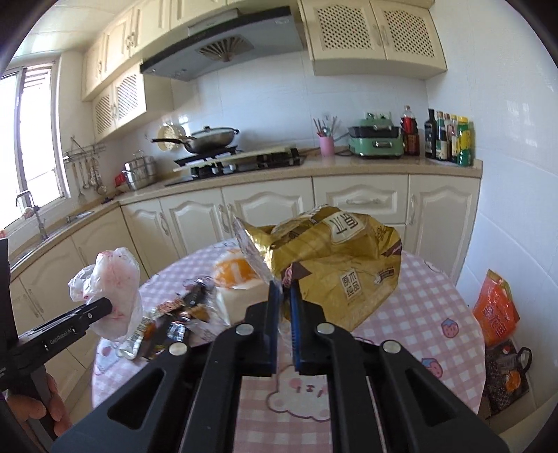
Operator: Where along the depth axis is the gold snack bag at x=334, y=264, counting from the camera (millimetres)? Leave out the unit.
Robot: 134
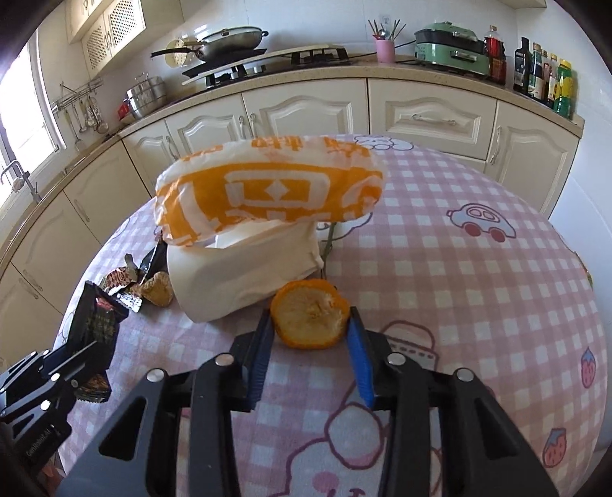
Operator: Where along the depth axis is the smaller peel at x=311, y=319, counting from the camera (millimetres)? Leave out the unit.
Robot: 118
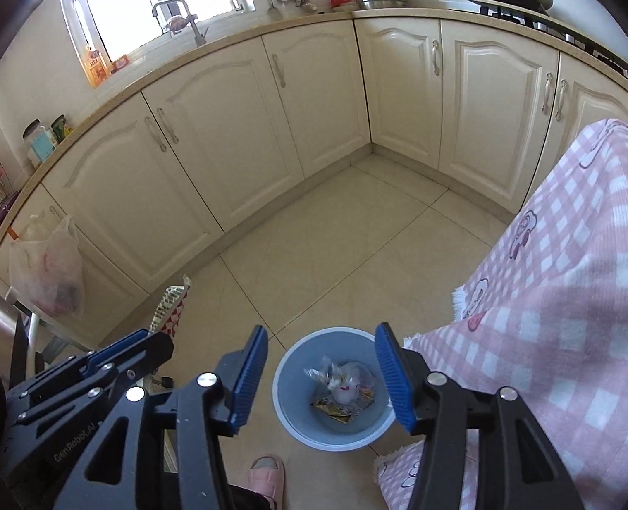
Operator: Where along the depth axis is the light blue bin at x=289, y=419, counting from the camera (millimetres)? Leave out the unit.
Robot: 408
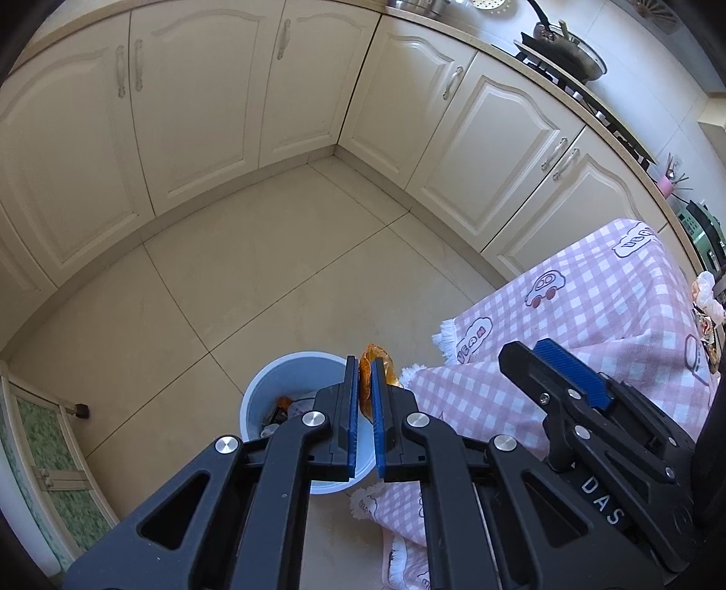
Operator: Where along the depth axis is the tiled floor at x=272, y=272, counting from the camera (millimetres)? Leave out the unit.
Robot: 831
